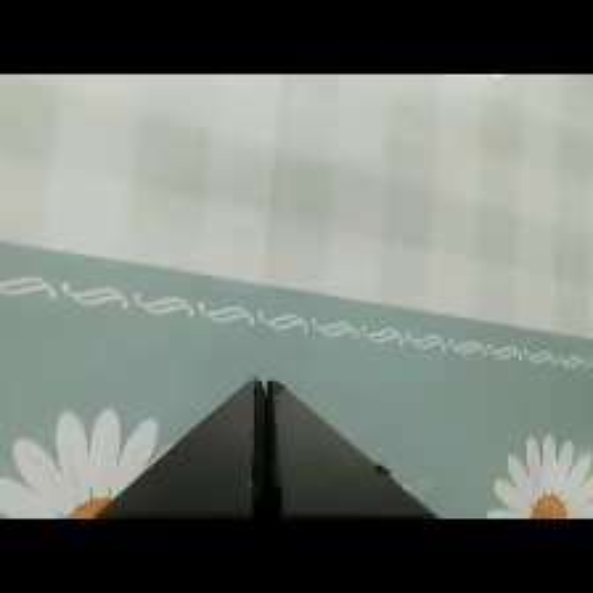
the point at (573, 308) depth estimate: 46.9 centimeters
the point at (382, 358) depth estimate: 38.8 centimeters
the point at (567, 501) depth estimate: 45.3 centimeters
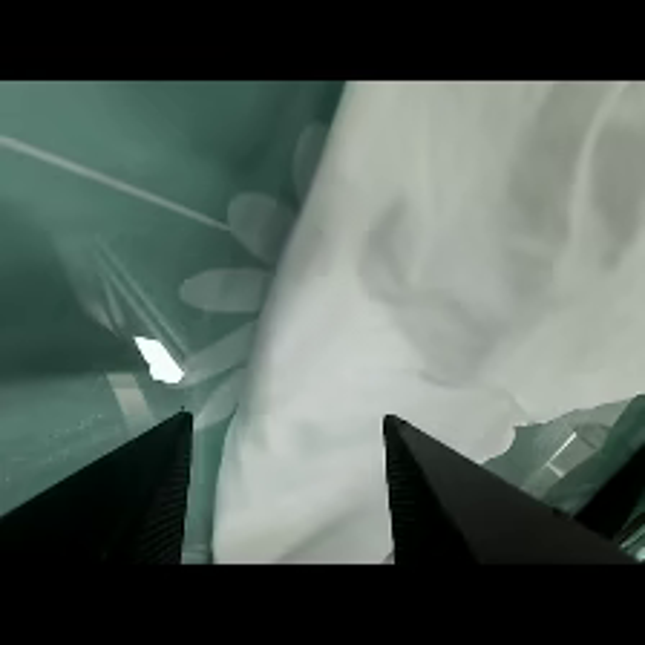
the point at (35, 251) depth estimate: 13.8 centimeters
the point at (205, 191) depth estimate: 15.4 centimeters
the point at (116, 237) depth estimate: 14.7 centimeters
